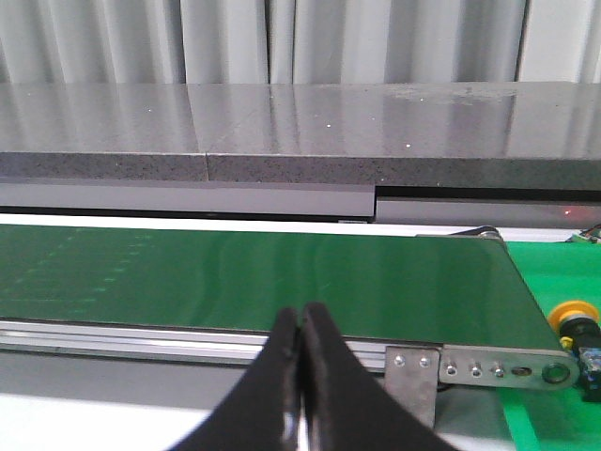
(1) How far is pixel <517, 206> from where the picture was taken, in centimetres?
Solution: approx. 59.8 centimetres
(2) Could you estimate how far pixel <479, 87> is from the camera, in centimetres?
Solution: approx. 105.0 centimetres
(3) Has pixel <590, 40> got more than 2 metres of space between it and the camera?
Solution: no
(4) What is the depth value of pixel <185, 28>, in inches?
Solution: approx. 47.4 inches
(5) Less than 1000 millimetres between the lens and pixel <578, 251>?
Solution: yes
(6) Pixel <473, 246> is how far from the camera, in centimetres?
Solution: approx. 41.4 centimetres
